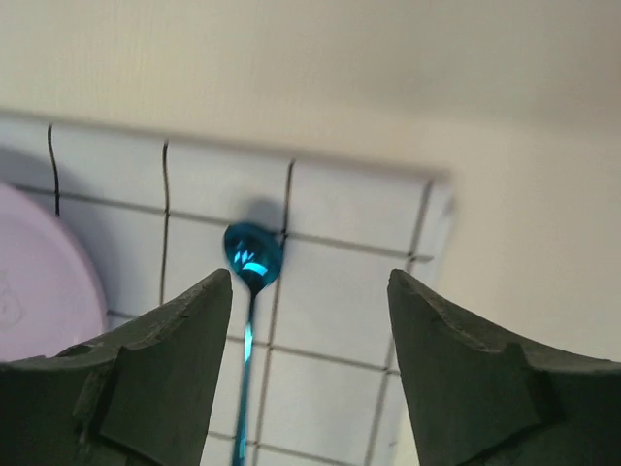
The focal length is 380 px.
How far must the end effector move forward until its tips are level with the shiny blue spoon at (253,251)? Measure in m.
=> 0.055 m
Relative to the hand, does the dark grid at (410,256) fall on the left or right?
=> right
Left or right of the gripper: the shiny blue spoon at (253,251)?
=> left
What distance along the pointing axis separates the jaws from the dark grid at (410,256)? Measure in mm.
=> 59 mm
